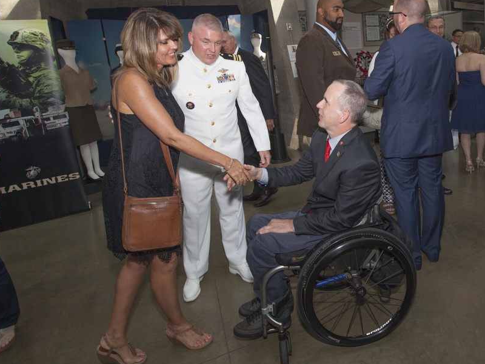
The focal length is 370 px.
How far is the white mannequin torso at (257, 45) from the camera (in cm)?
549.6
